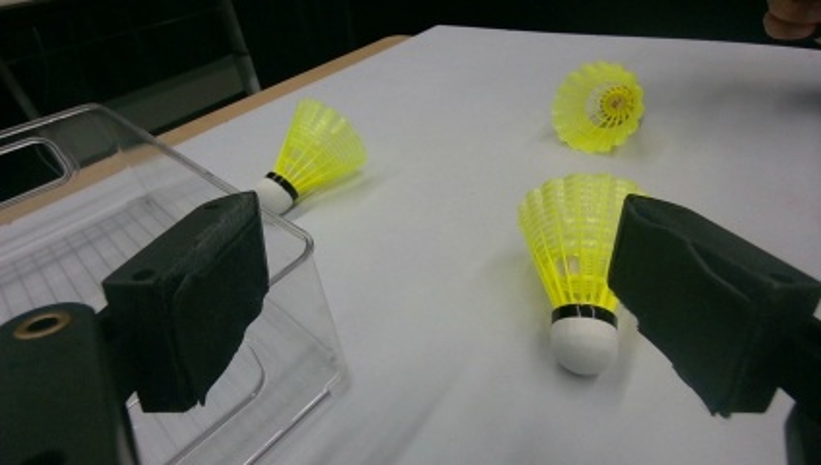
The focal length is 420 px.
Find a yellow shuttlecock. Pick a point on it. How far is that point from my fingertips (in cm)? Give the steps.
Where the fingertips would meet: pixel (448, 240), depth ≈ 11.2 cm
Yellow shuttlecock: pixel (597, 101), depth ≈ 33.6 cm
Ahead = object depth − fingertip depth = 33.6 − 11.2 = 22.4 cm
Right of the fingertips ≈ 14.0 cm
Down from the fingertips ≈ -10.7 cm
Distance = √(ahead² + right² + down²) = √(22.4² + 14.0² + (-10.7)²) = 28.5 cm
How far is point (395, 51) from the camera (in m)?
0.594
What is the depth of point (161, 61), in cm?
160.4
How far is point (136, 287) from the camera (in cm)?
6.2
